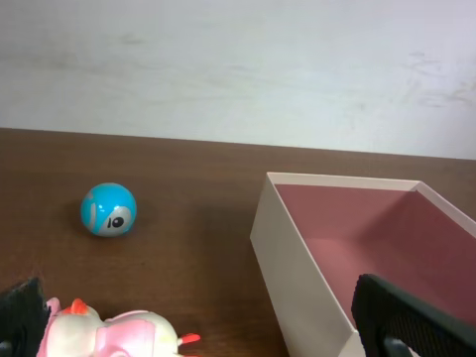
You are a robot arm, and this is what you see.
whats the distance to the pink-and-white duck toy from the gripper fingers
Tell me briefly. 14.4 centimeters in a straight line.
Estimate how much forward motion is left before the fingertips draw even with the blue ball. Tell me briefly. The blue ball: 21.2 centimeters.
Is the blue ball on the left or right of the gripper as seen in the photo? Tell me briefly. Should be left.
